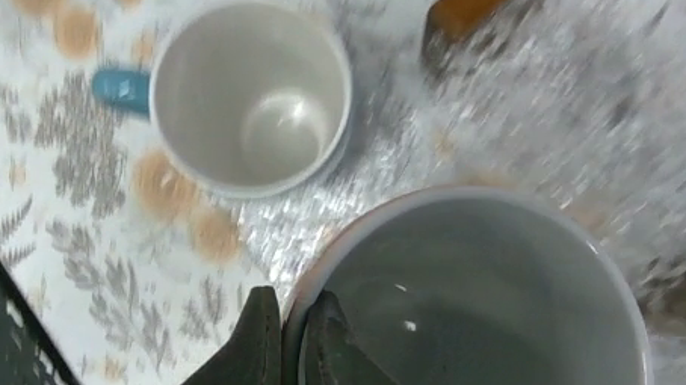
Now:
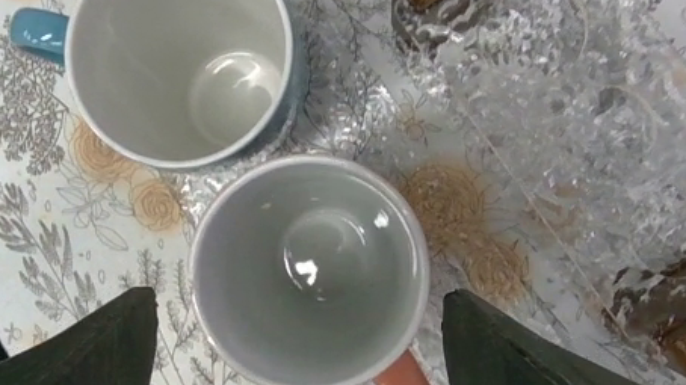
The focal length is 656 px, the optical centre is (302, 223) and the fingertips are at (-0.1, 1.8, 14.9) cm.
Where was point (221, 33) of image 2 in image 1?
[270, 78]
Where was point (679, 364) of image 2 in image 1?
out of view
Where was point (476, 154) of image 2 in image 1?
[507, 170]
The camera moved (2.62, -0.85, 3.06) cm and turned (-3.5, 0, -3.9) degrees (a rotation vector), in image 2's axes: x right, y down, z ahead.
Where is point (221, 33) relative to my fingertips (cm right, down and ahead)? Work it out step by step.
Match in image 1: (270, 78)
Lens distortion: small
With the camera's turn undone = (270, 78) rotated by (3.5, 0, 3.9) degrees = (281, 33)
Parallax in x = 281 − 221 = 60 px
Pixels from centre = 281 − 302 = -21 px
Depth = (focal length × move right − pixels from centre × move ahead) ÷ parallax = (656 × 2.62 − (-21) × 3.06) ÷ 60 = (1718.72 − (-64.26)) ÷ 60 = 1782.98 ÷ 60 = 29.7 cm
Right of the camera = (x − centre x) × depth ÷ focal length = (221 − 302) × 29.7 ÷ 656 = -3.7 cm
Down from the camera = (y − centre y) × depth ÷ focal length = (33 − 223) × 29.7 ÷ 656 = -8.6 cm
Offset = (right, down, depth) − fingertips = (-3.7, -8.6, 29.7) − (-0.1, 1.8, 14.9) = (-3.6, -10.4, 14.8) cm
If I closed now, would that point be between the fingertips? no
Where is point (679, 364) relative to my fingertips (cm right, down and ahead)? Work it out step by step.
Match in image 1: out of view, so can't triangulate
Depth ≈ 23.9 cm
Right of the camera ≈ 13.9 cm
Down from the camera ≈ 5.2 cm
Offset = (right, down, depth) − fingertips = (13.9, 5.2, 23.9) − (-0.1, 1.8, 14.9) = (14.0, 3.4, 9.0) cm
If I closed now, would that point be between the fingertips? no
